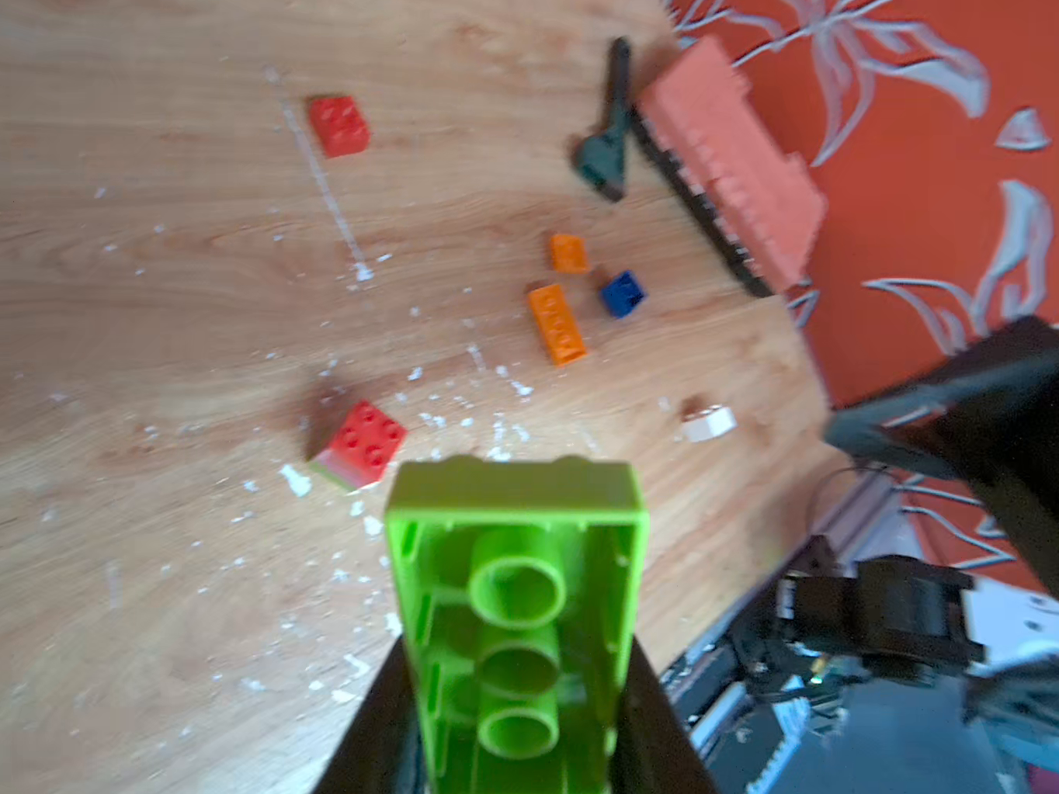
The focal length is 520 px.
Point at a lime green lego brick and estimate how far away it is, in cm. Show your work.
Position in the image: (515, 541)
Opposite edges: (403, 624), (632, 630)
Size in the image = √((632 − 403)² + (630 − 624)²) = 229 px
Actual size ≈ 3.0 cm
Distance = focal length × actual size / size in the image = 520 × 3.0 / 229 = 6.8 cm
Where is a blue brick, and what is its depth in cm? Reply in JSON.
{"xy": [624, 295], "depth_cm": 48.8}
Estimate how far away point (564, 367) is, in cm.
45.1
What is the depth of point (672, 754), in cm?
6.3
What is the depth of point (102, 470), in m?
0.264
